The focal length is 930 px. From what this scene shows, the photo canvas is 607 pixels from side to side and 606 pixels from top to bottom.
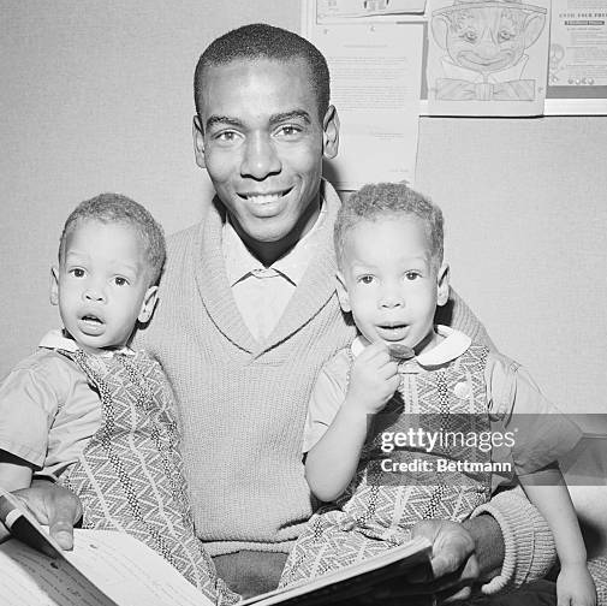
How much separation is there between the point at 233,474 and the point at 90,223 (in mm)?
334

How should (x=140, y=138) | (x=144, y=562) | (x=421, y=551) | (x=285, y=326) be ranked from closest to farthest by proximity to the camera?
(x=421, y=551) < (x=144, y=562) < (x=285, y=326) < (x=140, y=138)

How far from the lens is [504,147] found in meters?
1.21

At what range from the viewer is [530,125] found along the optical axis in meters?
1.20

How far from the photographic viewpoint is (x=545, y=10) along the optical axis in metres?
1.15

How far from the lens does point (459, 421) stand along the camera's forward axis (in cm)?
98

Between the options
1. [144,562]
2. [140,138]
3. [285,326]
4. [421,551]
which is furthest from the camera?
[140,138]

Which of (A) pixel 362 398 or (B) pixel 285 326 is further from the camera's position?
(B) pixel 285 326

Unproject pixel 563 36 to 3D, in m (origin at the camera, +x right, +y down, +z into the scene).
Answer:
(0.32, -0.33, 1.16)

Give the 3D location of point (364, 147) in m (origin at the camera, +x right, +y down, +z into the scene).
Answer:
(0.08, -0.20, 1.21)

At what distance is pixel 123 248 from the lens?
105 centimetres

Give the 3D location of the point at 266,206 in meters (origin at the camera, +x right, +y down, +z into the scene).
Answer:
(-0.04, -0.11, 1.07)

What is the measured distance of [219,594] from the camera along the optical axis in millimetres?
995

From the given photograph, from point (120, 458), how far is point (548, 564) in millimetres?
479

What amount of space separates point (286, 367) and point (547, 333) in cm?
38

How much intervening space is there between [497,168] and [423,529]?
521 mm

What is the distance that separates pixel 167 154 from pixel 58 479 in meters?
0.48

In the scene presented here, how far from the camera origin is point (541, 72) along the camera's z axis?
1.17 metres

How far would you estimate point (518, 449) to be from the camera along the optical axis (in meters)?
1.00

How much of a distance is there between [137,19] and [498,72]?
484 mm

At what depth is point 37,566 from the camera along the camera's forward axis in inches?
34.9

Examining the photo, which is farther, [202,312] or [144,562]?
[202,312]

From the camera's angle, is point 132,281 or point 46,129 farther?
point 46,129
